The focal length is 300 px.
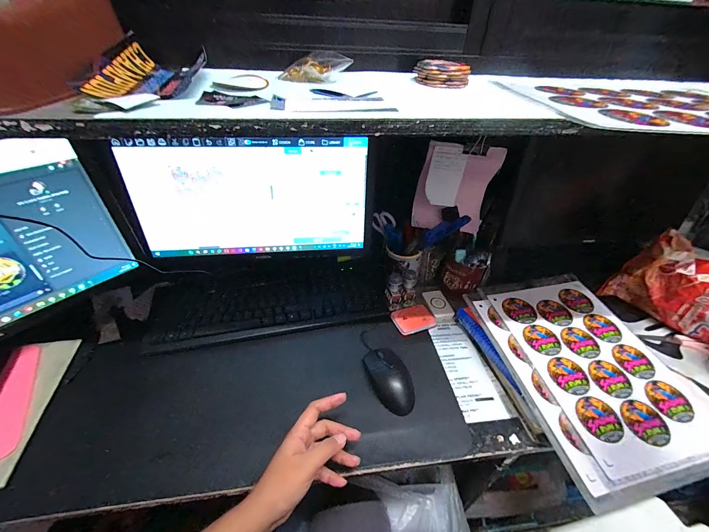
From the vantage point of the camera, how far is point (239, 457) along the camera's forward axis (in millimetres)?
507

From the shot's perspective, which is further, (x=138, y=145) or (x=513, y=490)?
(x=513, y=490)

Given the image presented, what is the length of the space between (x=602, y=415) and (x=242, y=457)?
0.558 meters

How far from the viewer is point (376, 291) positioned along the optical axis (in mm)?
622

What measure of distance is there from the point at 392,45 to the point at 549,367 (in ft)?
1.887

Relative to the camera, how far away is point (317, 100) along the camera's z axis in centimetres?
30.3

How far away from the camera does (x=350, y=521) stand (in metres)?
0.523

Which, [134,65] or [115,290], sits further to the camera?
[115,290]

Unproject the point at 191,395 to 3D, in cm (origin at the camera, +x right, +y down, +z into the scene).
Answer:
(-28.9, 22.9, 53.0)

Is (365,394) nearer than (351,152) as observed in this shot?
Yes

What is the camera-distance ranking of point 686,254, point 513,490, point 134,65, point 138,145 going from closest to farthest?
point 134,65, point 138,145, point 686,254, point 513,490

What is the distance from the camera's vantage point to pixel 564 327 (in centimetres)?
52.7

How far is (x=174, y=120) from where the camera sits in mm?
257

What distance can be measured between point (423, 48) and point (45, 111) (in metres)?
0.495

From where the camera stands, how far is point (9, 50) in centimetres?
29.7

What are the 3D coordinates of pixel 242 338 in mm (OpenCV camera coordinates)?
(-213, 138, 569)

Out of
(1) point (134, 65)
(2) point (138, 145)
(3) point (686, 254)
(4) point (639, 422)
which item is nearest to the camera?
(1) point (134, 65)

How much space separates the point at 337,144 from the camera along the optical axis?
0.521m

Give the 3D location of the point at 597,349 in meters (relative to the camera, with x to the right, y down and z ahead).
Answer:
(0.402, 0.138, 0.496)

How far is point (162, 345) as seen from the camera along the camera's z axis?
53.8 centimetres

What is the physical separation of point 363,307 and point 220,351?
0.931 ft

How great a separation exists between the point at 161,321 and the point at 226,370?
0.490 feet

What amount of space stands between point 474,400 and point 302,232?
425 millimetres
